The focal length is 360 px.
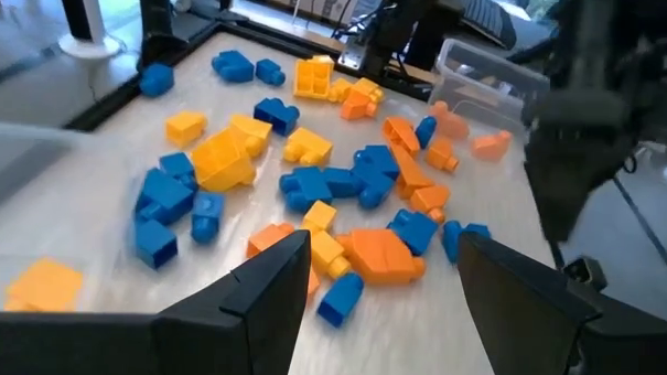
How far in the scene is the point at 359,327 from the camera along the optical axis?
15.97 inches

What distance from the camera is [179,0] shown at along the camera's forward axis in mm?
2645

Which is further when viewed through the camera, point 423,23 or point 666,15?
point 423,23

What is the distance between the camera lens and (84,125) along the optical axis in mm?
496

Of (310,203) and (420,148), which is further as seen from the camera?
(420,148)

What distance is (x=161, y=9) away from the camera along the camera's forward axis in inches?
73.24

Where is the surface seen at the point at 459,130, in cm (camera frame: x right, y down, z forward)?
(25.3, -11.4, 71.0)

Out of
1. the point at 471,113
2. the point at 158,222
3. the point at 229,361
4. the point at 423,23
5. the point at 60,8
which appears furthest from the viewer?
the point at 60,8

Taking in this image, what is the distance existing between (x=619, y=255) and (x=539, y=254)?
1862mm

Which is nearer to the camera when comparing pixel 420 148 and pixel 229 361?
pixel 229 361

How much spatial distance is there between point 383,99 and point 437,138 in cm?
15.3

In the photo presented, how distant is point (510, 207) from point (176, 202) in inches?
21.49

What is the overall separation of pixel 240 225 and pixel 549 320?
427 millimetres

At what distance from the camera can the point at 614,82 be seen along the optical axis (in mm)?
259

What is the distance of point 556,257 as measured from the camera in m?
0.571

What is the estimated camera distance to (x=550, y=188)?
0.264 meters

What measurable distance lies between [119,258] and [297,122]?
360 mm

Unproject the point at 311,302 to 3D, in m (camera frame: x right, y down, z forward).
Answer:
(-0.025, 0.132, 0.410)

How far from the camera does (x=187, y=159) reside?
474 millimetres

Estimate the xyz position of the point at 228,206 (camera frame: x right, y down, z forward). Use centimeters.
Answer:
(-13.8, 2.5, 47.6)

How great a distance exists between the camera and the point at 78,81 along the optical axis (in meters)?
1.927

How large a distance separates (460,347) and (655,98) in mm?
315

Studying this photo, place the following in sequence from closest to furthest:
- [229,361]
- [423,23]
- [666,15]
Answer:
1. [229,361]
2. [666,15]
3. [423,23]
